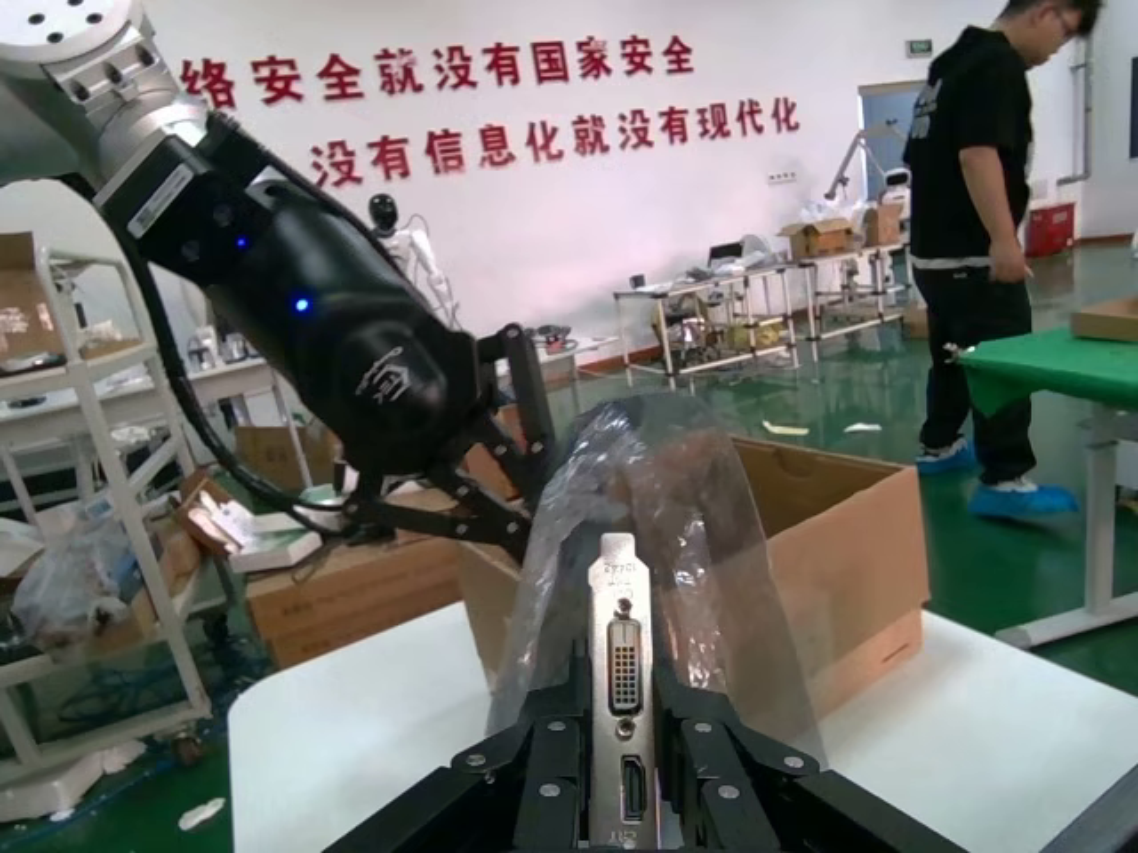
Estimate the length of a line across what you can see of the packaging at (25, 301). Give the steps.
Physical size ≈ 27.8 cm
Edges: (17, 233), (32, 355)
Apparent size = √((32 − 17)² + (355 − 233)²) = 123 px
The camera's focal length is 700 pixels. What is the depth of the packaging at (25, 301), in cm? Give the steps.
Distance from the camera = focal length × physical size ÷ apparent size = 700 × 27.8 ÷ 123 = 158.2 cm
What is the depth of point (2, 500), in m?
2.731
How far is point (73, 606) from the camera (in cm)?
150.8
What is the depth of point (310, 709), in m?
0.657
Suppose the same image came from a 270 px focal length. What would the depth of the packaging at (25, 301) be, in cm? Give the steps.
Distance from the camera = focal length × physical size ÷ apparent size = 270 × 27.8 ÷ 123 = 61.0 cm
